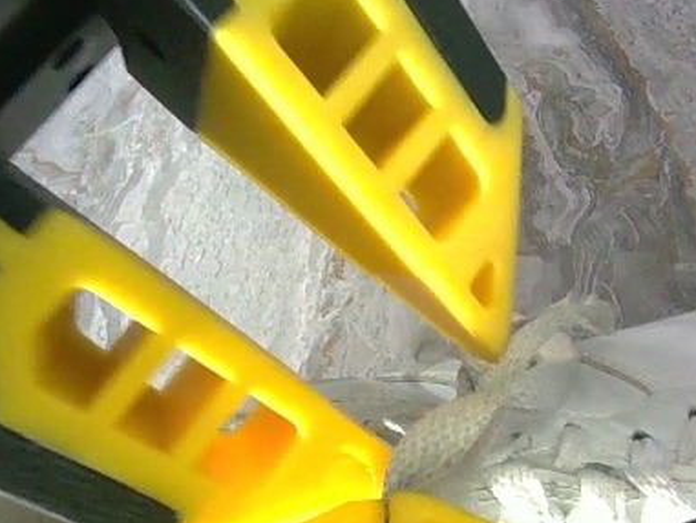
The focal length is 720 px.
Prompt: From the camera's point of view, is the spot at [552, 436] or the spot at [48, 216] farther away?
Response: The spot at [552, 436].

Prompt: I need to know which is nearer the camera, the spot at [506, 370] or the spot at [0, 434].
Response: The spot at [0, 434].

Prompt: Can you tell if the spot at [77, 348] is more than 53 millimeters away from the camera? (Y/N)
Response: Y.

